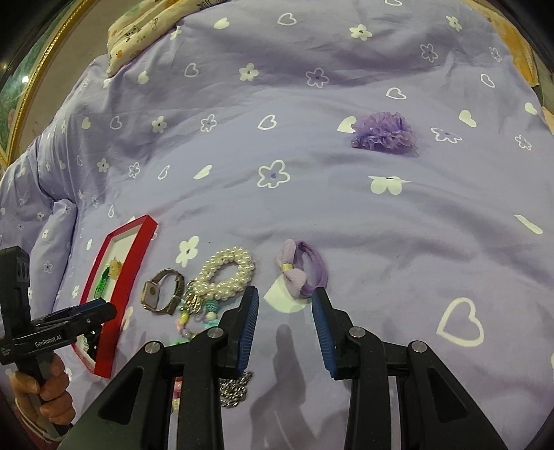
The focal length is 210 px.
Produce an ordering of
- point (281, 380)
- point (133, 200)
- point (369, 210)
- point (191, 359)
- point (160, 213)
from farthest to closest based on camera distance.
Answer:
point (133, 200) → point (160, 213) → point (369, 210) → point (281, 380) → point (191, 359)

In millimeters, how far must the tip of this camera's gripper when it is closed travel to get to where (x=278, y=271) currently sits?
57

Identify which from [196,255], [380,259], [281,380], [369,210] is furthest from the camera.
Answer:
[196,255]

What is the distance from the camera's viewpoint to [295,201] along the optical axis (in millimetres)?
225

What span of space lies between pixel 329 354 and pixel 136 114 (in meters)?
0.61

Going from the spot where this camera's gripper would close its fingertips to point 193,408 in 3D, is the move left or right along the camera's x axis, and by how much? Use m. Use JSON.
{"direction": "left", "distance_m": 0.026}

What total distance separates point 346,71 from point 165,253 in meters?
0.44

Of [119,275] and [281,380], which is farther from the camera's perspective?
[119,275]

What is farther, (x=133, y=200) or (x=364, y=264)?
(x=133, y=200)

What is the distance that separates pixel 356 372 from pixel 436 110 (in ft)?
1.30

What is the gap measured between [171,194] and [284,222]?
255mm

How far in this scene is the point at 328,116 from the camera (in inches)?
11.70

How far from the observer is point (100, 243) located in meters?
0.42

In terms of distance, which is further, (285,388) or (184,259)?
(184,259)

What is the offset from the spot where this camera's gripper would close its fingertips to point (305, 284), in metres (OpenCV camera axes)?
(0.017, -0.001, 0.028)

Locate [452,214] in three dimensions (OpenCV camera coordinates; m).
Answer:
(0.142, -0.019, 0.134)

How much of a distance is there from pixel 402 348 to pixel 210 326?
160 millimetres

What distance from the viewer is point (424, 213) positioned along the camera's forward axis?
0.486ft

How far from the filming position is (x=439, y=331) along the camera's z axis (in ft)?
0.33

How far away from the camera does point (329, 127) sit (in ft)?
0.95

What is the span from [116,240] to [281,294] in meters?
0.46

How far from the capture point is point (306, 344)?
0.460ft

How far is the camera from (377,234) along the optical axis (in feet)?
0.53

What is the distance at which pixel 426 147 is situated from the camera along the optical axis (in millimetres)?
197

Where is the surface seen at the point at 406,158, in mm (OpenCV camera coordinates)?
(137, -87, 194)

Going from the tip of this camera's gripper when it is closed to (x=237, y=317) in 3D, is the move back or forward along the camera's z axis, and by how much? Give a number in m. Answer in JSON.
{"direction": "back", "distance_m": 0.037}

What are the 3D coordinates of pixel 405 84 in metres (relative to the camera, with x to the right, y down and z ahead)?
(0.230, -0.286, 0.270)
